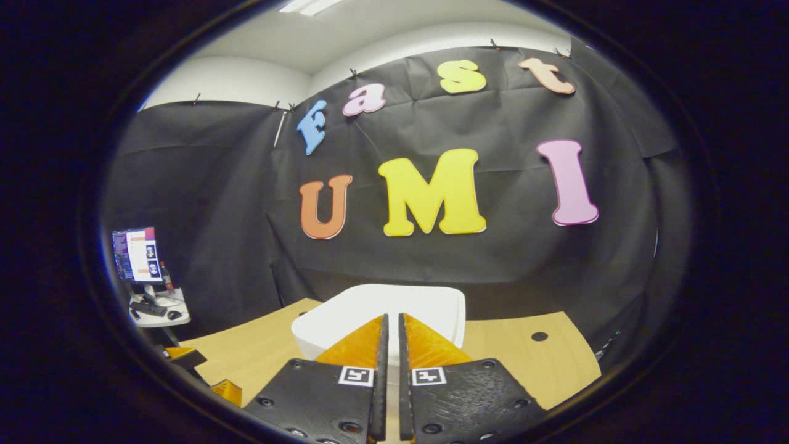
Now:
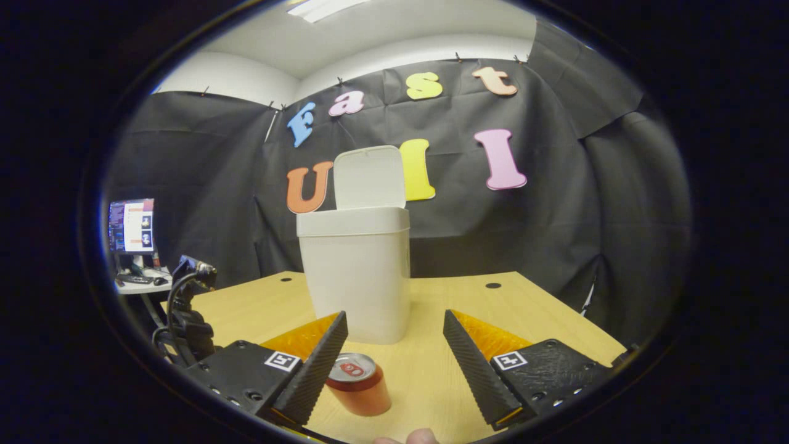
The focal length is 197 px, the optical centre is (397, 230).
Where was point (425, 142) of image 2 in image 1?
[472, 153]
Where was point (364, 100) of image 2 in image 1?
[386, 94]
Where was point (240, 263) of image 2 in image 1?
[257, 288]
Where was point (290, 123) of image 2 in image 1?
[299, 126]
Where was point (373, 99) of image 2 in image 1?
[397, 93]
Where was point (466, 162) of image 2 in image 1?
[528, 184]
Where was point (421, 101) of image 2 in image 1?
[461, 96]
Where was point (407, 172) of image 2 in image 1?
[449, 195]
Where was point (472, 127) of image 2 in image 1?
[531, 135]
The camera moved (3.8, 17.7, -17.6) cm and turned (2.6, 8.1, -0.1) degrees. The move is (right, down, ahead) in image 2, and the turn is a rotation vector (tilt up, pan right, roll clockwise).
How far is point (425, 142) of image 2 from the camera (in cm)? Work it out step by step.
In image 1: (472, 153)
Lens distortion: too large to triangulate
Depth ~ 77.0 cm
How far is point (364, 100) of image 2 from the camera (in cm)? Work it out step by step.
In image 1: (386, 94)
Lens distortion: too large to triangulate
Depth ~ 87.4 cm
